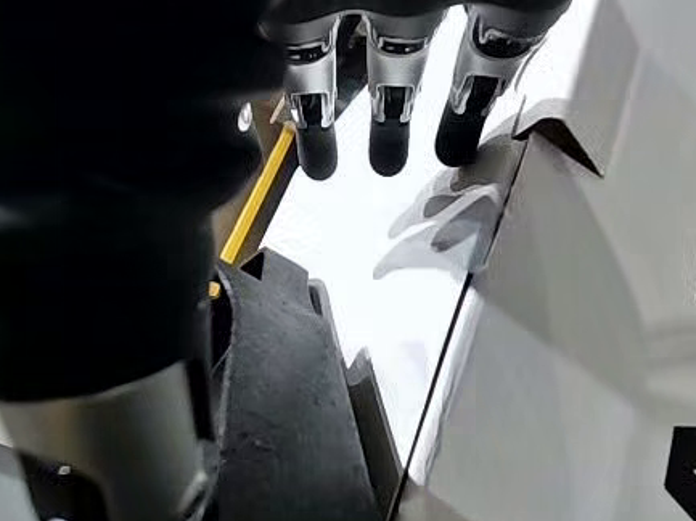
**What is the distance between the camera and the housing at <294, 468>?**
It's roughly 3.6 inches from the lens.

**What is the distance between the camera and the surface at <640, 45>?**
It's roughly 6.3 inches from the lens.

**What is the distance between the camera and the surface at <526, 425>?**
It's roughly 4.8 inches from the lens.

**What is the distance between the camera and the surface at <431, 500>?**
It's roughly 4.3 inches from the lens.

**What is the distance between the camera and the surface at <691, 233>?**
It's roughly 6.1 inches from the lens.

